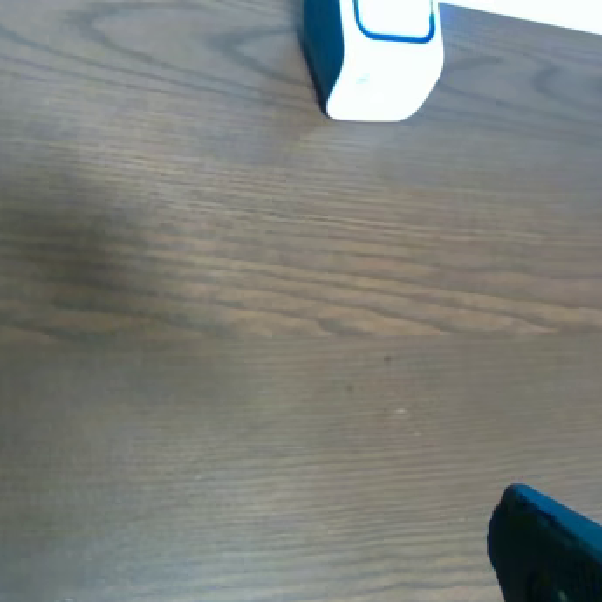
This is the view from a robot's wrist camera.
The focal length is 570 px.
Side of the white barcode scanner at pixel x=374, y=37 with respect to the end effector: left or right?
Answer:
right
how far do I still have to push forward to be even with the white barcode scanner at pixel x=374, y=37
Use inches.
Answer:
15.0 inches
